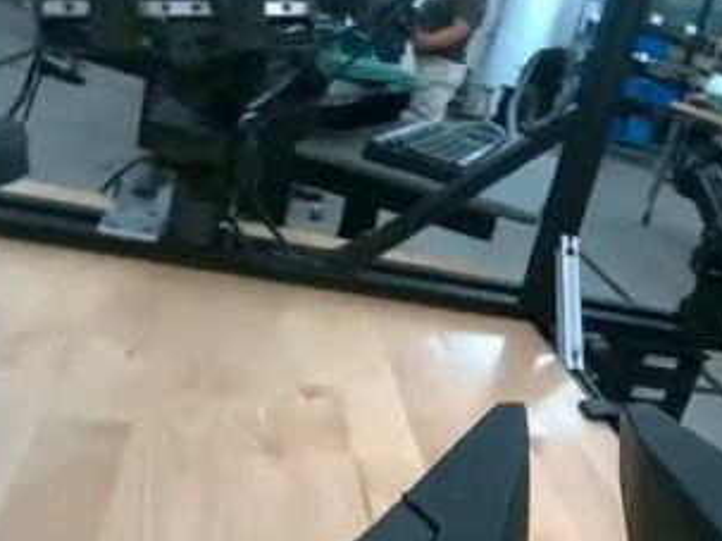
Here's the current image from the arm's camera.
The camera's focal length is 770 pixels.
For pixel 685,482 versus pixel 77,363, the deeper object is pixel 77,363.
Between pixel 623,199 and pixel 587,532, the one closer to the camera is pixel 587,532.
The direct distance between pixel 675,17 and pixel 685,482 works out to 5512 millimetres.
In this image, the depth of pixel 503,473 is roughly 80 millimetres.
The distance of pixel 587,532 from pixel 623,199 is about 4472 millimetres.
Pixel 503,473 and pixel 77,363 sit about 528 millimetres from each other.
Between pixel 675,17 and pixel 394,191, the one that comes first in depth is pixel 394,191.
